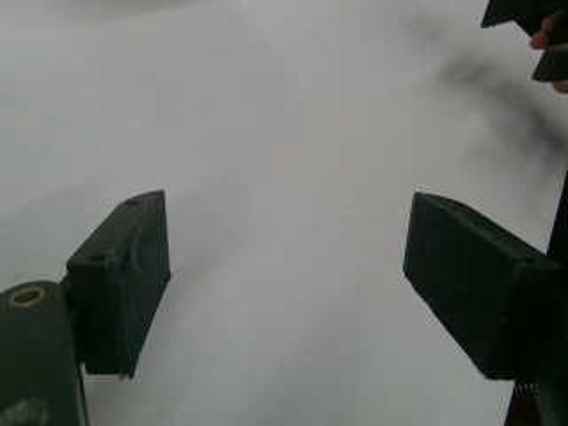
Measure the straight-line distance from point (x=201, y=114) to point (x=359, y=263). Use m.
About 0.105 m.
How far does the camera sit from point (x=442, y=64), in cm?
About 34.6 cm.
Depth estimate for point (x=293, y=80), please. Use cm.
About 23.1 cm.
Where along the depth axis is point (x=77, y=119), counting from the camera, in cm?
About 14.8 cm.
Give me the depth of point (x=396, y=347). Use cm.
About 18.0 cm.
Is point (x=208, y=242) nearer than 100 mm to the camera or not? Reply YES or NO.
NO.
